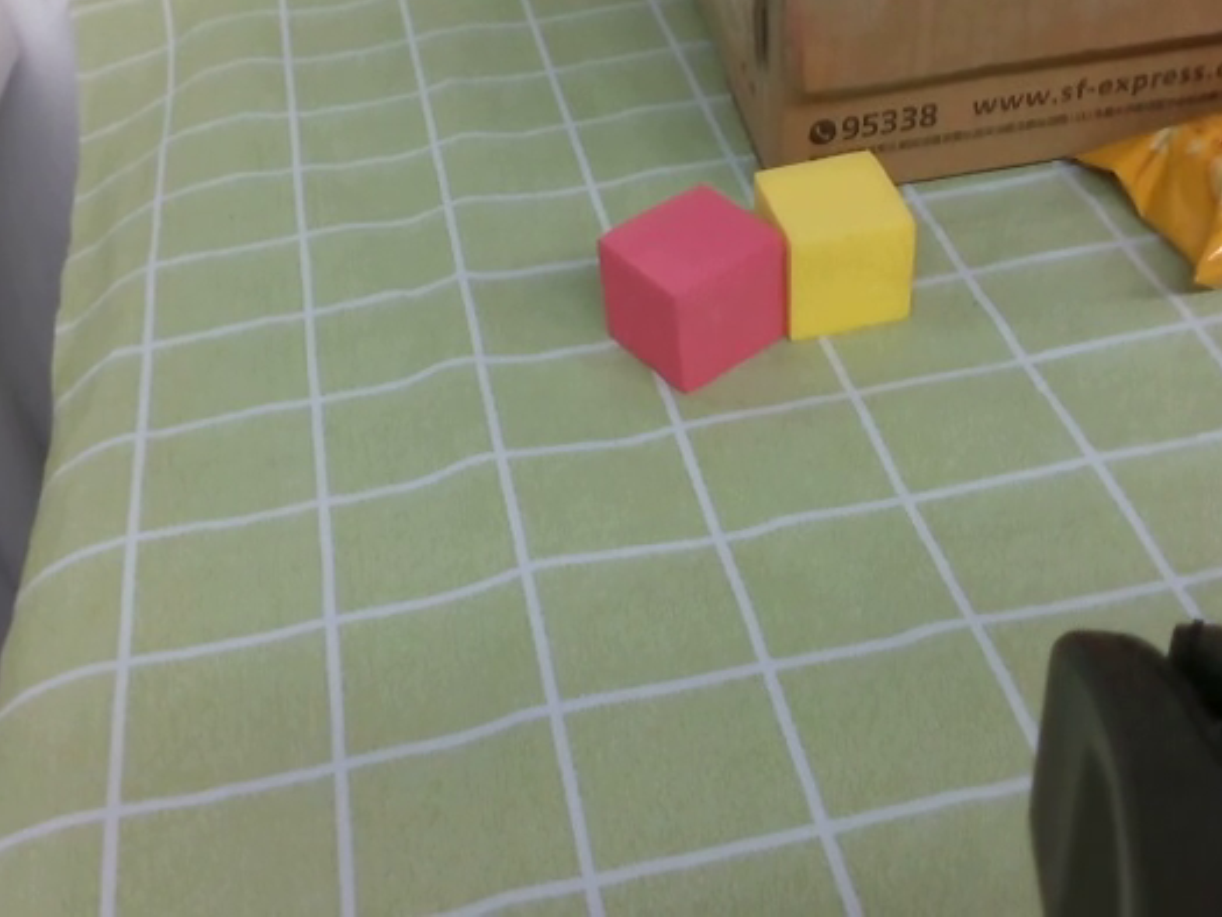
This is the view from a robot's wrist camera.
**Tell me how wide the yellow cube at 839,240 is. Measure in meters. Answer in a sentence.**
From the image, the width of the yellow cube at 839,240 is estimated at 0.036 meters.

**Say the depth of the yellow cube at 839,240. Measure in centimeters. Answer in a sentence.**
The distance from the camera to the yellow cube at 839,240 is 38.7 centimeters.

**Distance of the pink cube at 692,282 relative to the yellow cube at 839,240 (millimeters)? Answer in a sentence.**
The distance of the yellow cube at 839,240 from the pink cube at 692,282 is about 45 millimeters.

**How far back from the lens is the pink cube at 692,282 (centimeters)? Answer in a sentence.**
The pink cube at 692,282 is at a depth of 37.5 centimeters.

